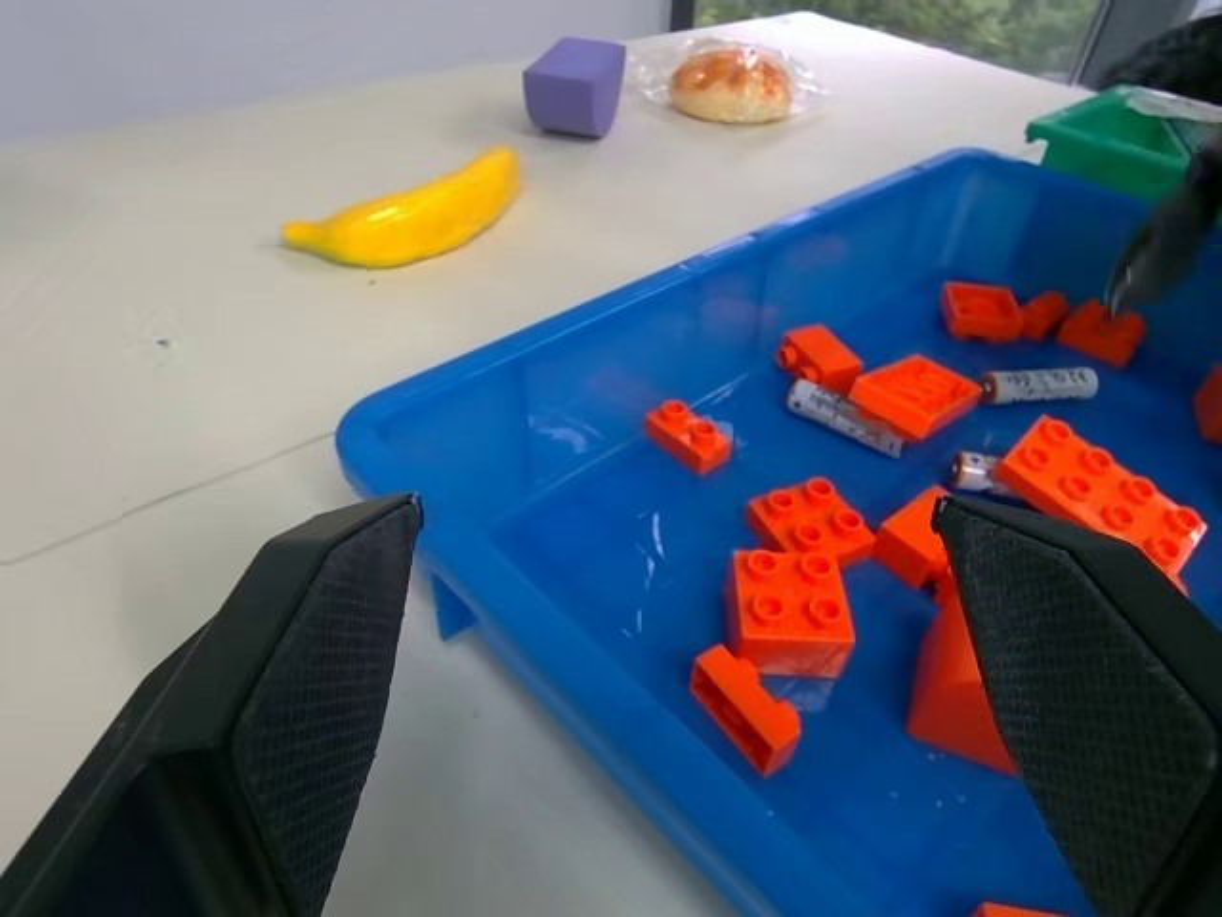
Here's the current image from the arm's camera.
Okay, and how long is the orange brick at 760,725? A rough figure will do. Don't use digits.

thirty-two millimetres

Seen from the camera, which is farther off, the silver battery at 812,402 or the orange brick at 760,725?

the silver battery

